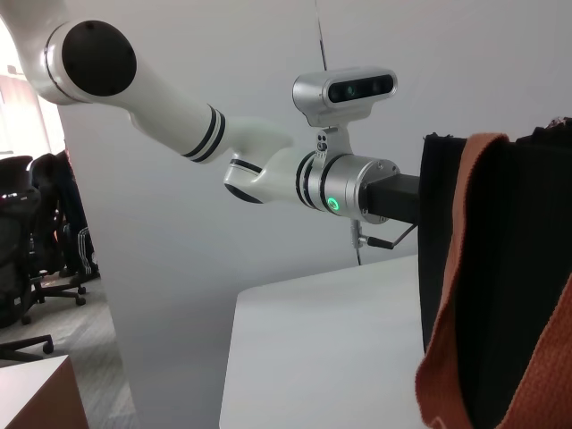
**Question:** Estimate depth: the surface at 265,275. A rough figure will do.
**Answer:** 85 cm.

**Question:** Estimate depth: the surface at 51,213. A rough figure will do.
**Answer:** 340 cm.

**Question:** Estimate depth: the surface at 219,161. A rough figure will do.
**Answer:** 82 cm.

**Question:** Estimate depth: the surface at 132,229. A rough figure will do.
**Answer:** 83 cm.

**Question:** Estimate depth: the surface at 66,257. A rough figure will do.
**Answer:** 365 cm.

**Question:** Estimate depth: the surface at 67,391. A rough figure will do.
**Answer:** 129 cm.

